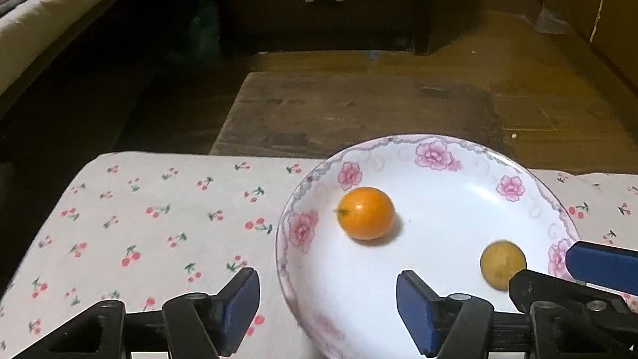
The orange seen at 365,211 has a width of 3.5 centimeters.
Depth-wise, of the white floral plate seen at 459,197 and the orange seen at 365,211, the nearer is the orange.
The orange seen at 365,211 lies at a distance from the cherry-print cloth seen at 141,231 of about 16.1 centimeters.
